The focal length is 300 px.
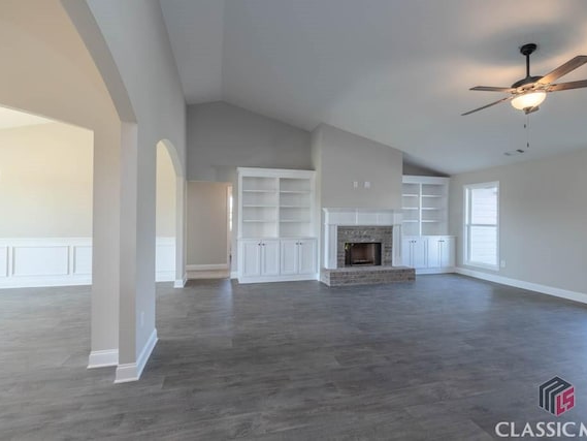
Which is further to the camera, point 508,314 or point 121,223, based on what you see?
point 508,314

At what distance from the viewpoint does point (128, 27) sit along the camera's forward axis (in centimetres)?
224

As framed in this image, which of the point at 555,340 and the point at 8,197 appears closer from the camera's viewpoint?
the point at 555,340

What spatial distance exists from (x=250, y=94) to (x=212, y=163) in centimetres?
175

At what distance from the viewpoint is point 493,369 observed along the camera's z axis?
277cm

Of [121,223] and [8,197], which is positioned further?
[8,197]

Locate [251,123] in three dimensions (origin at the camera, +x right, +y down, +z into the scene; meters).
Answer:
(-0.99, -2.26, 6.97)

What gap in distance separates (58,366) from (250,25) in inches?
170

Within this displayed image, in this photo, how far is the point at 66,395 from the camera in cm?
234

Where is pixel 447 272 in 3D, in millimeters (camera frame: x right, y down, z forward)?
(3911, 1314, 7642)

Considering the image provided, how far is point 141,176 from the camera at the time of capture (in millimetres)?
2745

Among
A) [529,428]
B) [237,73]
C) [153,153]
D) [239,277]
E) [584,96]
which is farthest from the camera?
[239,277]

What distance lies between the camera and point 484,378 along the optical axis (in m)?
2.61

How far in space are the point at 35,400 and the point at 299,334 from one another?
2423 millimetres

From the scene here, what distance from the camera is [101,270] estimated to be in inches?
111

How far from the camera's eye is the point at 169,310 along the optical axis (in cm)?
448

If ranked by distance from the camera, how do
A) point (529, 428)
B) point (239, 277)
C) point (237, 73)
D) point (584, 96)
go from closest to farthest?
1. point (529, 428)
2. point (584, 96)
3. point (237, 73)
4. point (239, 277)

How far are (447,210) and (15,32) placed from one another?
8.35 m

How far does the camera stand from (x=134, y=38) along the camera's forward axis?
7.96ft

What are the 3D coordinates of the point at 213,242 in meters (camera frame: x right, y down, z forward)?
(-2.15, 0.58, 7.98)

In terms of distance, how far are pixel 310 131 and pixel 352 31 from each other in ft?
12.5

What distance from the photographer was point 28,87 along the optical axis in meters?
2.54

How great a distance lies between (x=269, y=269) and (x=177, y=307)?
2287mm
